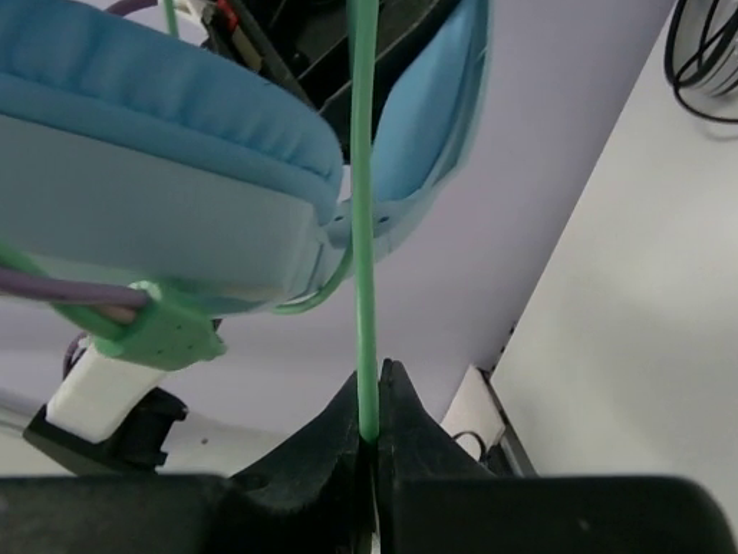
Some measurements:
What's farther from the viewpoint: the point at [598, 316] or the point at [732, 241]?
1. the point at [598, 316] 2. the point at [732, 241]
1
If I drew a straight line from the point at [389, 264] to the point at [368, 444], how long would it be?
1. 99cm 2. 68cm 3. 144cm
2
The point at [210, 388] vs the point at [642, 138]: is the first one nearer the camera?
1. No 2. Yes
1
Depth comparison between the point at [626, 282] and the point at [389, 264]: which is farther?
1. the point at [626, 282] 2. the point at [389, 264]
2
how far apart the point at [642, 138] and the point at [626, 282]
1. 25cm 2. 17cm
2
I want to know how far the point at [368, 444] is from the camera.
1. 9cm 2. 4cm 3. 20cm 4. 43cm
1
What is the true 3D distance from the point at [598, 316] to the point at [210, 388]?
1. 55cm 2. 103cm
1
